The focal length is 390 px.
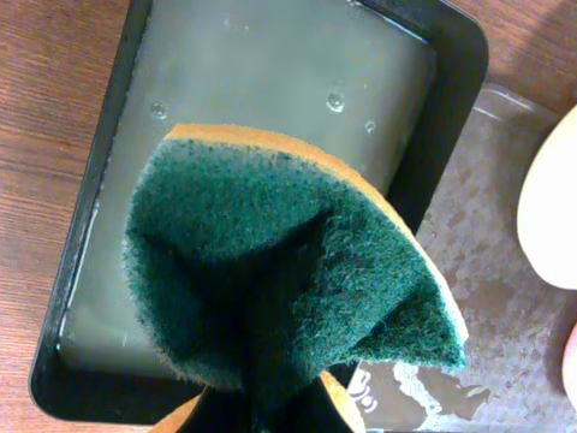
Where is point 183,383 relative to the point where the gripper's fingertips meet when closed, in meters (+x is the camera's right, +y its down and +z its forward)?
(-0.064, 0.077, 0.160)

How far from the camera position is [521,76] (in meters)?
0.29

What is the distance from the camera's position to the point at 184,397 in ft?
0.80

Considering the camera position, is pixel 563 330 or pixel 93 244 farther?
pixel 563 330

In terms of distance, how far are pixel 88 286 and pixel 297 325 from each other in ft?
0.61

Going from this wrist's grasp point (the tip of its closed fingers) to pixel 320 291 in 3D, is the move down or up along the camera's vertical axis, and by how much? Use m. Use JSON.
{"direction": "up", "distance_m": 0.020}

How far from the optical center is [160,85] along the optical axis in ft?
0.67

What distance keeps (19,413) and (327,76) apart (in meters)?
0.28

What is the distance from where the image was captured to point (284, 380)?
0.222 ft

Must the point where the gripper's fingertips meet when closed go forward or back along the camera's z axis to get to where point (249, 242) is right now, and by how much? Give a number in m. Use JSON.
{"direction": "back", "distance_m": 0.020}

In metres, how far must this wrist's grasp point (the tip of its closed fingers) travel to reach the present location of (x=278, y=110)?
0.17

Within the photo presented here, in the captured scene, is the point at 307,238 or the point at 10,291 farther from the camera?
the point at 10,291

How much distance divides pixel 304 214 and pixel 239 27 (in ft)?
0.56

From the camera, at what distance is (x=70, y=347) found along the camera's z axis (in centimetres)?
22.2

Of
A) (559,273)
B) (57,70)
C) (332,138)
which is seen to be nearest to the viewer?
(57,70)

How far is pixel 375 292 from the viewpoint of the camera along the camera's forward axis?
0.252ft

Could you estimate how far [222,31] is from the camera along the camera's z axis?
20.6 centimetres

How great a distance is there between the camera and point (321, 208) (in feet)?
0.24

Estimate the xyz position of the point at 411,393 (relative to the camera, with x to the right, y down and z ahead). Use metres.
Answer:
(0.107, 0.154, 0.342)

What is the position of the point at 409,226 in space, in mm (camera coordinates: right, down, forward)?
(75, 6, 249)

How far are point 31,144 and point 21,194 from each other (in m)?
0.03

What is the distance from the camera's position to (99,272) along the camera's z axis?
21.7 centimetres

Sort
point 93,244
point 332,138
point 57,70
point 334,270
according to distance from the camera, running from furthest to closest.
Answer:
1. point 332,138
2. point 93,244
3. point 57,70
4. point 334,270

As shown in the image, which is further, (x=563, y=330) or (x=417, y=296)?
(x=563, y=330)

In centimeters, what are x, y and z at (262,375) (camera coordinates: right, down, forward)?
(-0.5, 3.0, 7.3)

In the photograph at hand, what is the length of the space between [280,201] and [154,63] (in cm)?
16.2

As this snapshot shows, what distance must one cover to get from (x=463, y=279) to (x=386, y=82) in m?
0.18
